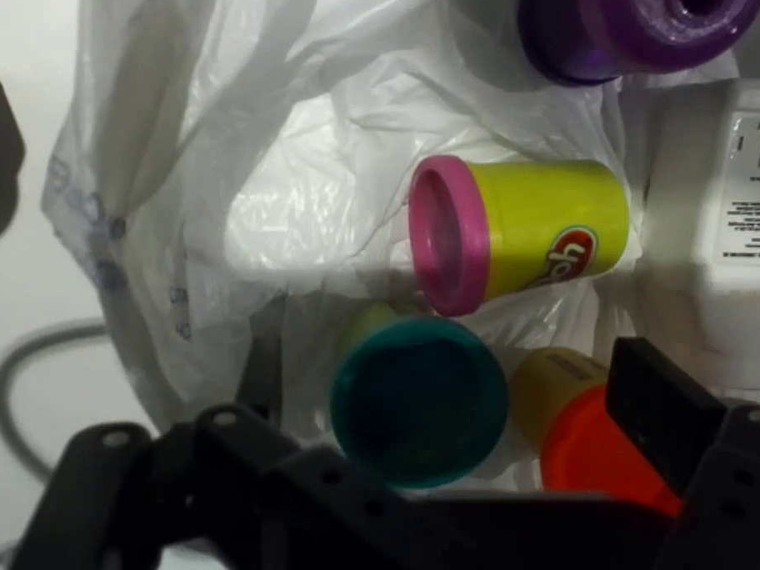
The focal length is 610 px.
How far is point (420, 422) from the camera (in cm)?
17.6
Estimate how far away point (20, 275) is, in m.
0.21
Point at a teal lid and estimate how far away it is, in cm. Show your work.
Pixel: (420, 387)
Opposite edges: (381, 329), (456, 478)
Apparent size = sqrt((456 - 381)**2 + (478 - 329)**2) = 167 px
True size ~ 4.8 cm
Distance from the camera = focal length * true size / apparent size = 610 * 4.8 / 167 = 17.5 cm
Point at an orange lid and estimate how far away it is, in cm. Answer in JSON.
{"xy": [591, 458], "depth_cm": 18.0}
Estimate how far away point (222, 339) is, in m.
0.21
